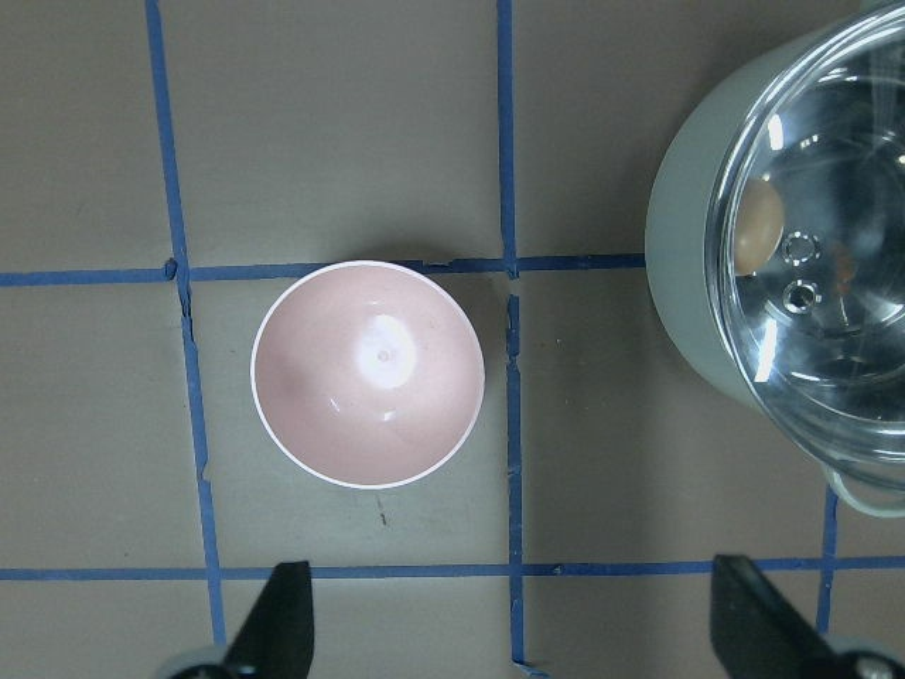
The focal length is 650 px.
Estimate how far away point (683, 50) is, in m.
0.436
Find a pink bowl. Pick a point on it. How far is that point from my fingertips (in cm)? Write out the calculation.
Where the fingertips would meet: pixel (507, 576), depth ≈ 16.0 cm
Pink bowl: pixel (369, 361), depth ≈ 47.2 cm
Ahead = object depth − fingertip depth = 47.2 − 16.0 = 31.2 cm
Right of the fingertips ≈ -7.6 cm
Down from the fingertips ≈ -4.2 cm
Total distance = √(ahead² + right² + down²) = √(31.2² + (-7.6)² + (-4.2)²) = 32.4 cm
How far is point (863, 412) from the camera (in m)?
0.378
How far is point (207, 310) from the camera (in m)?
0.478
